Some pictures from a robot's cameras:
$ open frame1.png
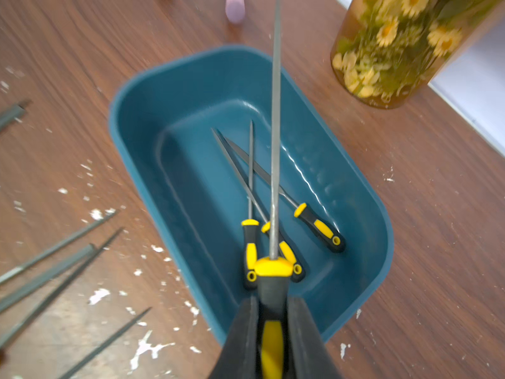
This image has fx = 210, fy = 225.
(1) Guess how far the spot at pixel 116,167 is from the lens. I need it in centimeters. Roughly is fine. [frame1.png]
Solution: 23 cm.
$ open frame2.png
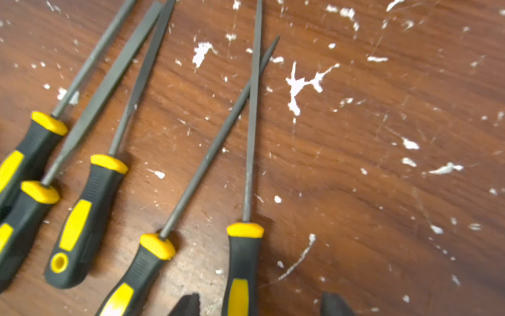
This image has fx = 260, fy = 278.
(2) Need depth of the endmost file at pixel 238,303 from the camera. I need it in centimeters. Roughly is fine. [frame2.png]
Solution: 11 cm.
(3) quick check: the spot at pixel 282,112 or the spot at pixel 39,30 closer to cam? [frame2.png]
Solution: The spot at pixel 282,112.
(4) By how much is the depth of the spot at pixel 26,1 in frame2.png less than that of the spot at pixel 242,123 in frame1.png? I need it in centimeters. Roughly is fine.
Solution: 10 cm.
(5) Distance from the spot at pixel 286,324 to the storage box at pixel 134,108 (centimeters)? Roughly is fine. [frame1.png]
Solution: 21 cm.
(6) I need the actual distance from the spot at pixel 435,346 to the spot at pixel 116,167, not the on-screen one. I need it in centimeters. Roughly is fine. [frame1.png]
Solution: 39 cm.
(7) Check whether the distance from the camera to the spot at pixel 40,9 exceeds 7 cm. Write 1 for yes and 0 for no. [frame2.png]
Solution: 1
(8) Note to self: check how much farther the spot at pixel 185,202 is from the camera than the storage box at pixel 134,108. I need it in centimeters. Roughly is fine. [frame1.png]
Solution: 3 cm.
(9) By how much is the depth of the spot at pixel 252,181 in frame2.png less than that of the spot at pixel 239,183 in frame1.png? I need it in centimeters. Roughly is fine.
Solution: 11 cm.
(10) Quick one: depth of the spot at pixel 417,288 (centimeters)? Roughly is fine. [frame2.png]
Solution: 12 cm.
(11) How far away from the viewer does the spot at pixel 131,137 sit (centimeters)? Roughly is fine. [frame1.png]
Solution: 21 cm.
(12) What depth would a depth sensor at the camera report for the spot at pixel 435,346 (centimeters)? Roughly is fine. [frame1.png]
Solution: 22 cm.
